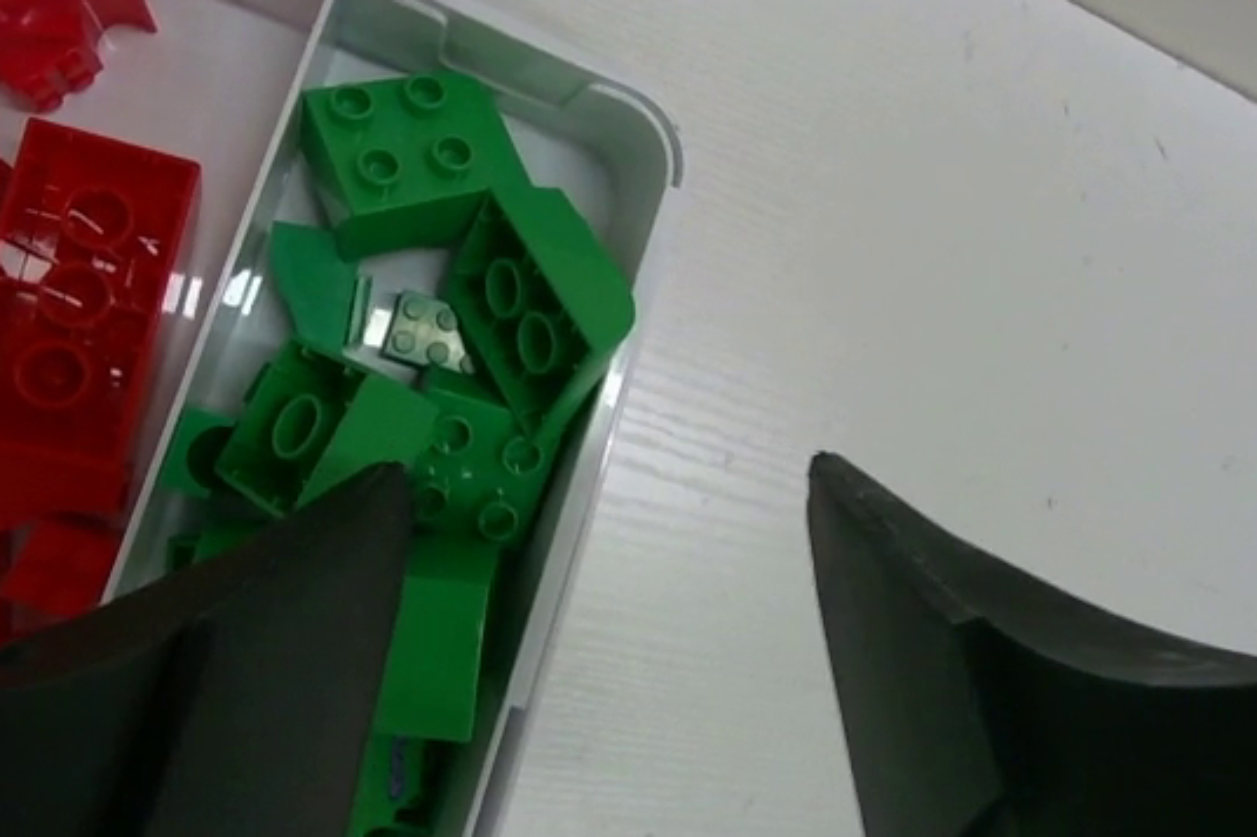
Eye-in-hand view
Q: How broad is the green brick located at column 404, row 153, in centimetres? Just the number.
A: 4.3
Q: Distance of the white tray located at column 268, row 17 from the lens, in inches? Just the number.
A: 8.3
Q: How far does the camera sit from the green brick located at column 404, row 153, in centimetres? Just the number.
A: 19.4
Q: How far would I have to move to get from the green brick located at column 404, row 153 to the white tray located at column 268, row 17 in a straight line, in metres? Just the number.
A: 0.054
